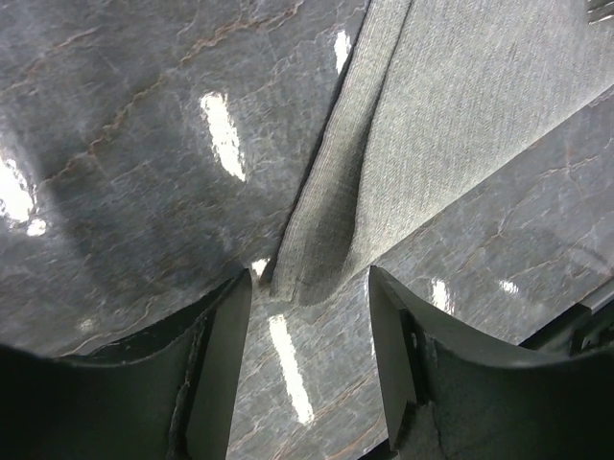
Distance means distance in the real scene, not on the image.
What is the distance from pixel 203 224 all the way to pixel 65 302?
5.1cm

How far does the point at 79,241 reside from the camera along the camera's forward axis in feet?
0.388

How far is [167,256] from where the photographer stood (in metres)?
0.134

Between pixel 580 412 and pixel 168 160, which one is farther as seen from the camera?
pixel 168 160

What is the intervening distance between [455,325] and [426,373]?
0.066 feet

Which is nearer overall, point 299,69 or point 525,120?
point 299,69

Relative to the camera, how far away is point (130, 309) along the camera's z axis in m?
0.134

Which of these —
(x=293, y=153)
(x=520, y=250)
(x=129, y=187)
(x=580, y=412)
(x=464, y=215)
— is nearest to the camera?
(x=580, y=412)

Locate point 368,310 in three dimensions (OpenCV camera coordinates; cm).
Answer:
(2.9, 4.1, 19.6)

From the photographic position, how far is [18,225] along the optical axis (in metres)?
0.109

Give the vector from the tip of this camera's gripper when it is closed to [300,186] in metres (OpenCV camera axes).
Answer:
(-0.003, -0.037, 0.002)

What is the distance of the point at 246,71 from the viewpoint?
0.414ft

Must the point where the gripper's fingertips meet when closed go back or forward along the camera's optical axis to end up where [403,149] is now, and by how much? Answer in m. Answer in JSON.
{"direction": "forward", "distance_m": 0.019}

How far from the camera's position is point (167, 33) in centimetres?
11.1

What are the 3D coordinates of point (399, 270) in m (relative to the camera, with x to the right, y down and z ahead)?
(0.046, 0.021, 0.198)

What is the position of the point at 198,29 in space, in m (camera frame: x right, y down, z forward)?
(-0.035, -0.062, 0.115)

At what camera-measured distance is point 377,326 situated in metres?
0.128

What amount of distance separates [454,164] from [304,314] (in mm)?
104

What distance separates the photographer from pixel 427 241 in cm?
20.1

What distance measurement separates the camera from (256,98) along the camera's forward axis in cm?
13.1

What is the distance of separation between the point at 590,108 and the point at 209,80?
9.57 inches

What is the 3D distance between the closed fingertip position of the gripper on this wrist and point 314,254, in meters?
0.019

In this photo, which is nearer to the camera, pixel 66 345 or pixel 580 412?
pixel 580 412

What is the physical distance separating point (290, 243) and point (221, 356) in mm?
65

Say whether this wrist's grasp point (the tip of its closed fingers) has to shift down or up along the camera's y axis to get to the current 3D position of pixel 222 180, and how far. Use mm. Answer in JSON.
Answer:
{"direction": "up", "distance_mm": 37}

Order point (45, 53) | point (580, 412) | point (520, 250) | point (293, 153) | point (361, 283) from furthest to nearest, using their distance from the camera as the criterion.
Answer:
point (520, 250) → point (361, 283) → point (293, 153) → point (45, 53) → point (580, 412)

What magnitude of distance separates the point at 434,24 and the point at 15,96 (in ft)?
0.494
